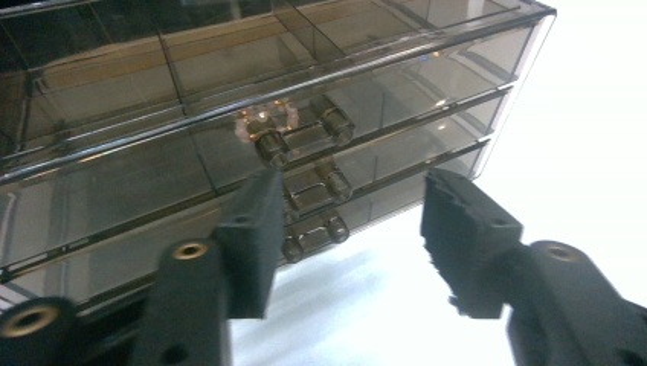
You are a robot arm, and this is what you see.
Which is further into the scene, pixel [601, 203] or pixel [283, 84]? pixel [601, 203]
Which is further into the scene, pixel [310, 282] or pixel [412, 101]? pixel [310, 282]
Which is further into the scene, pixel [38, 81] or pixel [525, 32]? pixel [38, 81]
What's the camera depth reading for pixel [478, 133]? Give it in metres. approximately 0.178 m
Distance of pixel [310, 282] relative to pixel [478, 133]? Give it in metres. approximately 0.120 m
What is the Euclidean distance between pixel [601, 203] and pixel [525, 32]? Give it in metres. approximately 0.128 m
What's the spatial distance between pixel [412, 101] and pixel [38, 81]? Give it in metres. approximately 0.203 m
